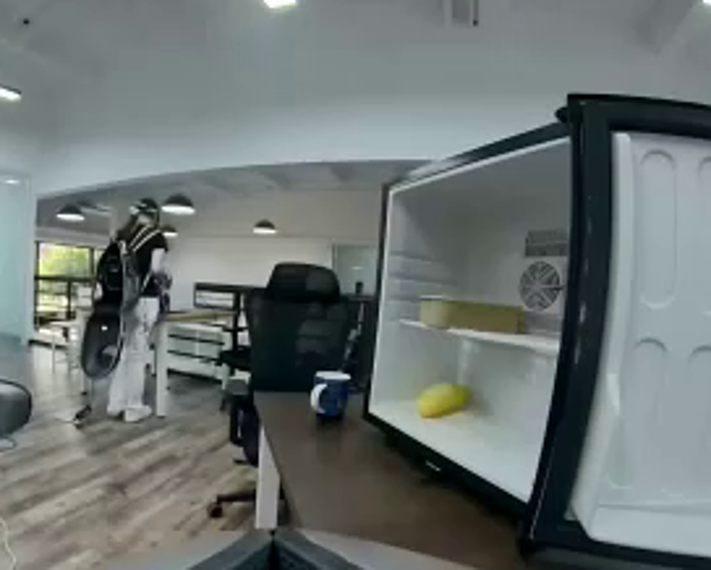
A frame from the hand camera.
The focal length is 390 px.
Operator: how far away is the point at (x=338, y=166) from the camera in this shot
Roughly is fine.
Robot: That's 3.51 m.
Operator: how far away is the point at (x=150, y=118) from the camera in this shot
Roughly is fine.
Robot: That's 3.75 m.
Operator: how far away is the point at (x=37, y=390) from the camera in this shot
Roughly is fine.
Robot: That's 2.73 m.
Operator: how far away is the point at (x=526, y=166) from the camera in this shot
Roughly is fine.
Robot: That's 0.53 m.
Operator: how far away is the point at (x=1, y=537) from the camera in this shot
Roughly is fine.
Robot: That's 0.95 m.
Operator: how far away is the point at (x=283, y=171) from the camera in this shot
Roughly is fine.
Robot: That's 3.65 m.
